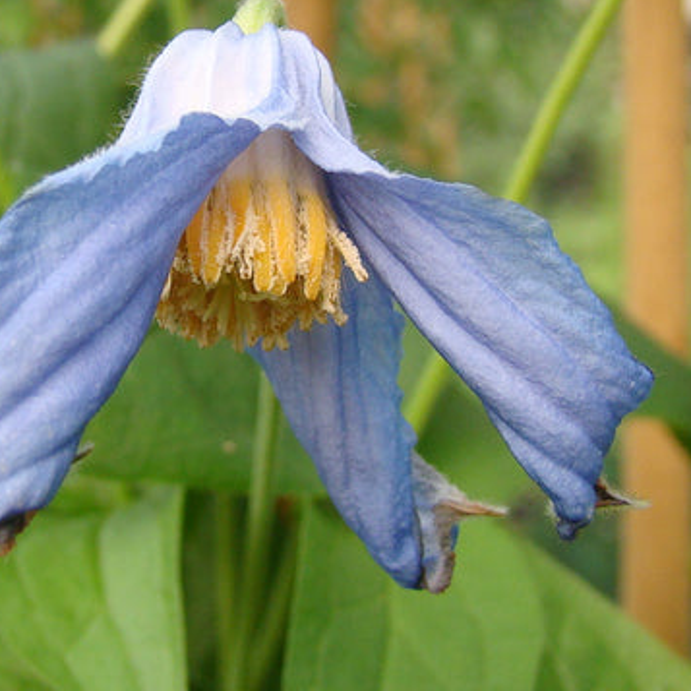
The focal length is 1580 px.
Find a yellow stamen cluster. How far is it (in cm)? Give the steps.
Pixel: (260, 252)
Endpoints: (206, 345), (308, 159)
Apparent size = sqrt((308 - 206)^2 + (345 - 159)^2) = 212 px
Physical size: about 1.2 cm
Depth = focal length * physical size / apparent size = 1580 * 1.2 / 212 = 8.9 cm
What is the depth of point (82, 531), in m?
0.106
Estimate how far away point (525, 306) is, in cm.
7.7
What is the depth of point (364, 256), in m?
0.086
